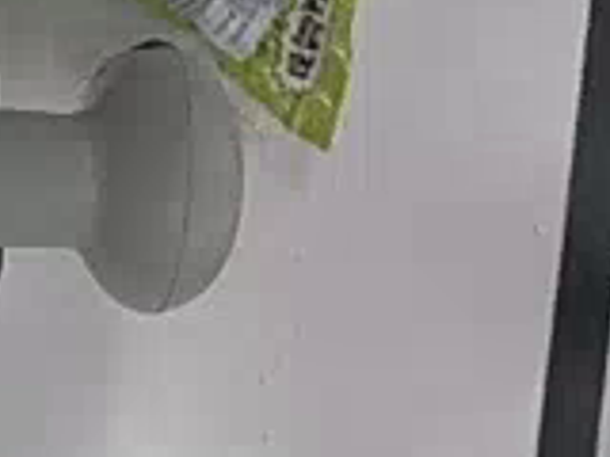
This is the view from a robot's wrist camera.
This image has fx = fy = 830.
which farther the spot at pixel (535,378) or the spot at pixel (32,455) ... the spot at pixel (535,378)
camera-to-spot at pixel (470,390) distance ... 509 millimeters
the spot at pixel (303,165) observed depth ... 398 millimeters
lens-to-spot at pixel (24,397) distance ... 306 millimeters
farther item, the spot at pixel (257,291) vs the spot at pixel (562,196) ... the spot at pixel (562,196)
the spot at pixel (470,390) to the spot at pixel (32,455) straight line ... 282 millimeters
